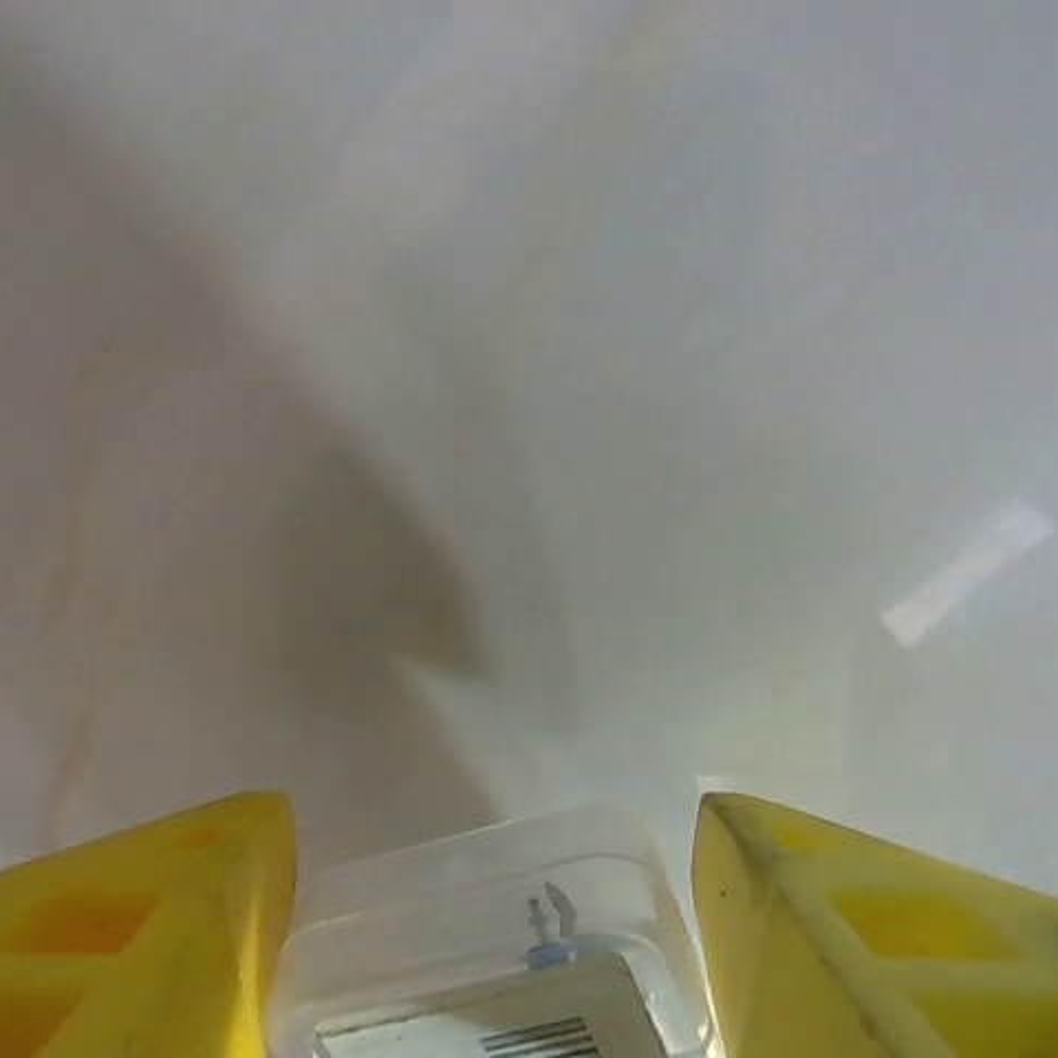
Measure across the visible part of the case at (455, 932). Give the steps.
Real span ≈ 3.8 cm
Edges: (294, 932), (688, 932)
Apparent span = 688 - 294 = 394 px
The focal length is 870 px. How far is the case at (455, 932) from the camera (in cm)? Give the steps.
Depth = focal length × real span / apparent span = 870 × 3.8 / 394 = 8.4 cm
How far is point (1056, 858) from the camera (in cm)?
10.0
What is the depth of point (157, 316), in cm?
9.1
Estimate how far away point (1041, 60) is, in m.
0.07
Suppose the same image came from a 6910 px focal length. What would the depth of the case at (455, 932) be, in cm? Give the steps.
Depth = focal length × real span / apparent span = 6910 × 3.8 / 394 = 66.6 cm
